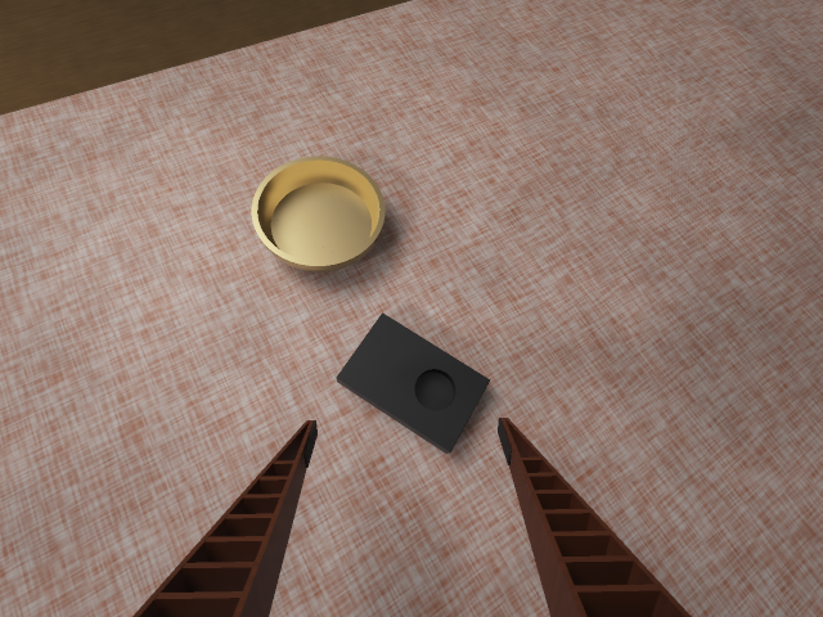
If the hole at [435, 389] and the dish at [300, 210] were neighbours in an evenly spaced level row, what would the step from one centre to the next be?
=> 13 centimeters
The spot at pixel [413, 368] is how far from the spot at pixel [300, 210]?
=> 13 centimeters
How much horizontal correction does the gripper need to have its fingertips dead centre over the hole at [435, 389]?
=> 3 centimeters
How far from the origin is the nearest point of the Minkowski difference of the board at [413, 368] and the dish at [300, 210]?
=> 4 centimeters
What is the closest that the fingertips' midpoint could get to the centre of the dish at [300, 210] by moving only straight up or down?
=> 14 centimeters
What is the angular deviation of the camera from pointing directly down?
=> 23°
